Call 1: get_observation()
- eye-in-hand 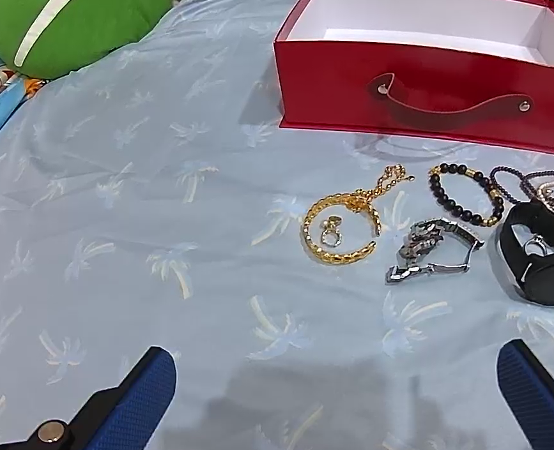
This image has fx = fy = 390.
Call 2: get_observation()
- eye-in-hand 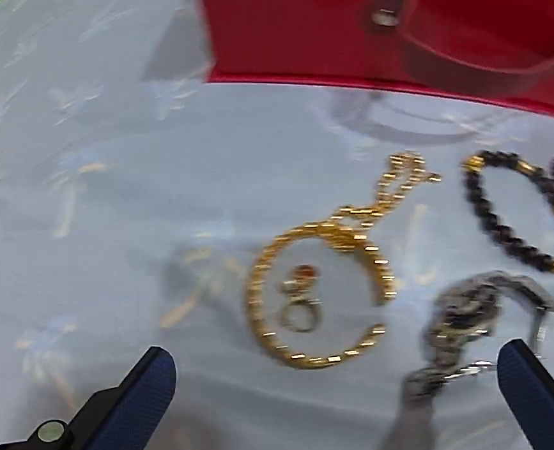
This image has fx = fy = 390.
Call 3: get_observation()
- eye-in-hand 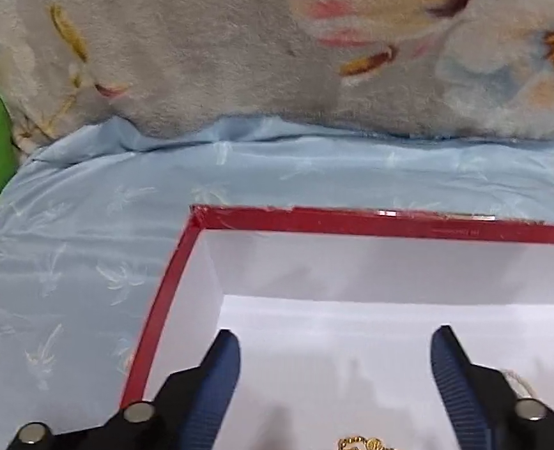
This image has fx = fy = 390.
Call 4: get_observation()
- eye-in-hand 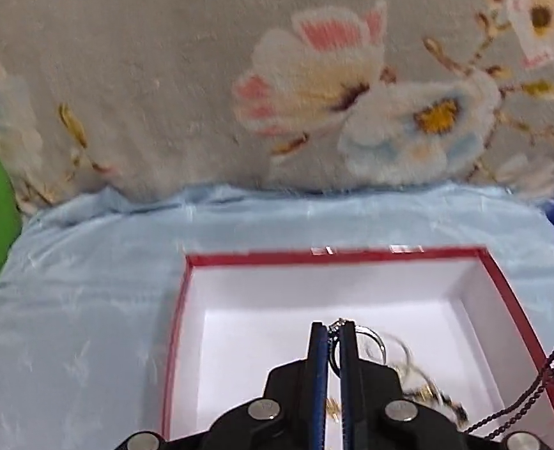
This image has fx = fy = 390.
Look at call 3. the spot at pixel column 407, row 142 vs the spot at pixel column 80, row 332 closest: spot at pixel column 80, row 332
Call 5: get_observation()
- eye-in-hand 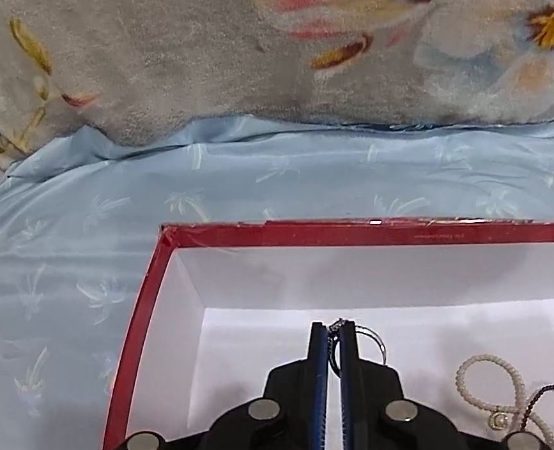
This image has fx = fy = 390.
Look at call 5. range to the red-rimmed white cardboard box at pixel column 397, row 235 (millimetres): 215
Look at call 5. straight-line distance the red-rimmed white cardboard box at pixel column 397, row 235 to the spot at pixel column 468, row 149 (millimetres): 201
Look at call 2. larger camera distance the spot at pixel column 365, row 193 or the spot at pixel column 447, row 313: spot at pixel column 365, row 193
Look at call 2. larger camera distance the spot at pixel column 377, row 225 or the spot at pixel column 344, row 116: spot at pixel column 344, row 116
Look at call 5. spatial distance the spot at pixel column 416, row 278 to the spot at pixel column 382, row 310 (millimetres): 41
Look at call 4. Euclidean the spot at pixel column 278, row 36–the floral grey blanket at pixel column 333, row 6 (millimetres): 67
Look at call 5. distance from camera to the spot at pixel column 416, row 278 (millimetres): 241
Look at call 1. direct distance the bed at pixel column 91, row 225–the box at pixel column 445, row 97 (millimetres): 335
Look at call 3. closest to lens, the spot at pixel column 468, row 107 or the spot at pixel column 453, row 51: spot at pixel column 453, row 51
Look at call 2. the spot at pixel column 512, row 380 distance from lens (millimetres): 90
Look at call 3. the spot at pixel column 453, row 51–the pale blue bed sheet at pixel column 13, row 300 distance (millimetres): 459
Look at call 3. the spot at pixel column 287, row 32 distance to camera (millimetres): 314
